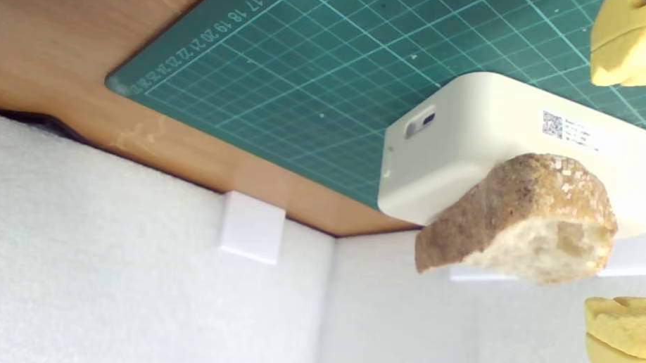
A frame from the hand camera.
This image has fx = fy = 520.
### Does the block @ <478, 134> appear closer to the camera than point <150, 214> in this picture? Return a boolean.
True

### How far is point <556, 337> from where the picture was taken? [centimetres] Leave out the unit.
43.7

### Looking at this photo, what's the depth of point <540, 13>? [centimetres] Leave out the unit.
24.9

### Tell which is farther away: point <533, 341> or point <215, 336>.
point <215, 336>

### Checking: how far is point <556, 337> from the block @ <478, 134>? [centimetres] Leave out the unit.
24.5

